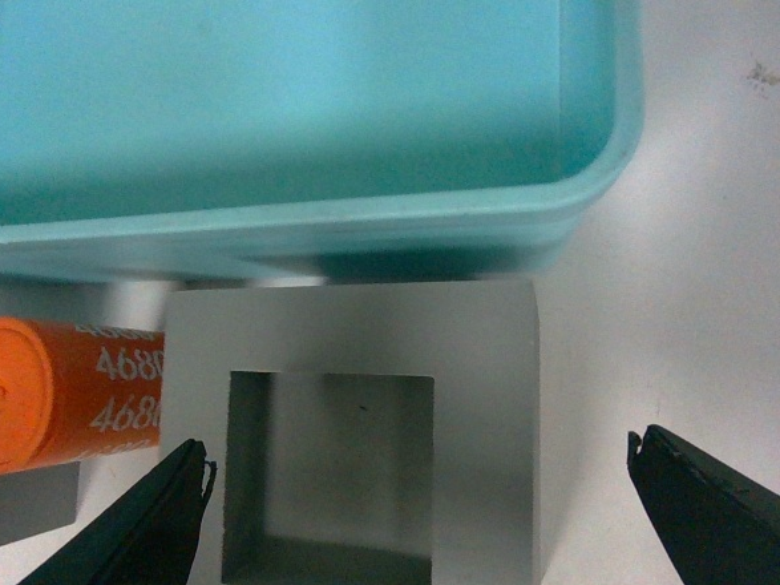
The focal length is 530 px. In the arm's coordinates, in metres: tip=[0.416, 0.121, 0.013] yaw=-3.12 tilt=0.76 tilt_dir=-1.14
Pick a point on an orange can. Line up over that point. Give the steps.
Orange can: pixel (40, 392)
Where the gripper would land: (429, 438)
Error right in the image ≈ -0.108 m
Error up in the image ≈ 0.009 m
Image right, in the arm's axes = (cos(yaw), sin(yaw)) = (cos(-3.12), sin(-3.12)) = (-1.000, -0.022)
Image up, in the arm's axes = (-sin(yaw), cos(yaw)) = (0.022, -1.000)
Move = error right × image right + error up × image up = -0.108 × (-1.000, -0.022) + 0.009 × (0.022, -1.000) = (0.108, -0.007) m
Target = tip + move = (0.416, 0.121) + (0.108, -0.007) = (0.524, 0.114) m
Distance to move = √(0.108² + (-0.007)²) = 0.108 m
Lined up before moving (within 0.02 m)? 0.108 ≥ 0.02, so no
